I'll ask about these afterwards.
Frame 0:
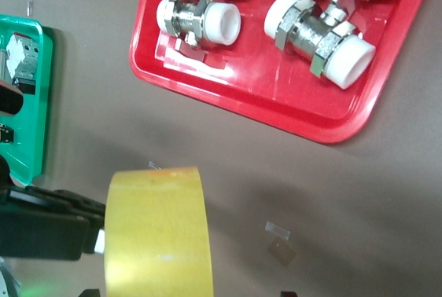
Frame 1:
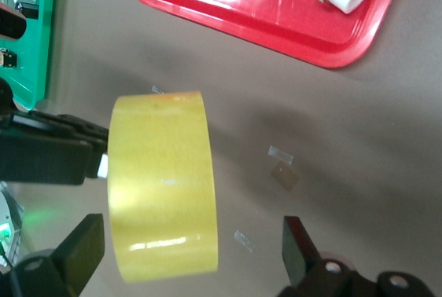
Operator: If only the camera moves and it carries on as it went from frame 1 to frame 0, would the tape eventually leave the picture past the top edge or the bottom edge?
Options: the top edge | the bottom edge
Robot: the bottom edge
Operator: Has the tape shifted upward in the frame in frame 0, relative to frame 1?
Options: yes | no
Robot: no
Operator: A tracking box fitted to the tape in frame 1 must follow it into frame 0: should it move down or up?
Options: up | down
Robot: down
